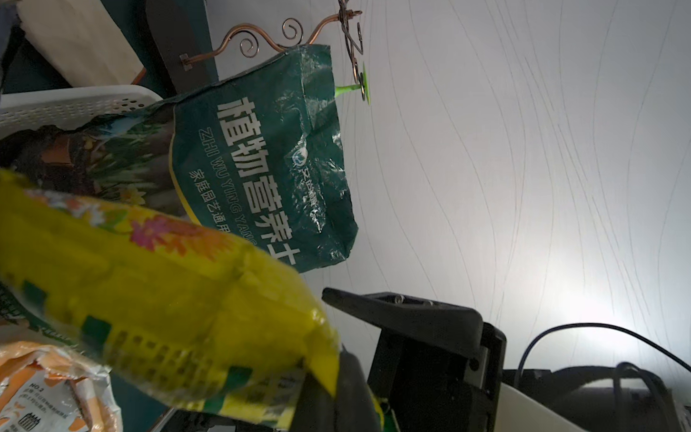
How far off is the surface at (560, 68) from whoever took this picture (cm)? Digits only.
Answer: 62.8
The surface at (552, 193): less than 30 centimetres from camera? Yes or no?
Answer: no
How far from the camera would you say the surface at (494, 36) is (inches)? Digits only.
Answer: 25.1
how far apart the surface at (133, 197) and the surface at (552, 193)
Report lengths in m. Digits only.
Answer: 0.743
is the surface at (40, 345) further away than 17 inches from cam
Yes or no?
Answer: no
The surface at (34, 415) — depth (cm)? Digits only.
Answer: 21.5
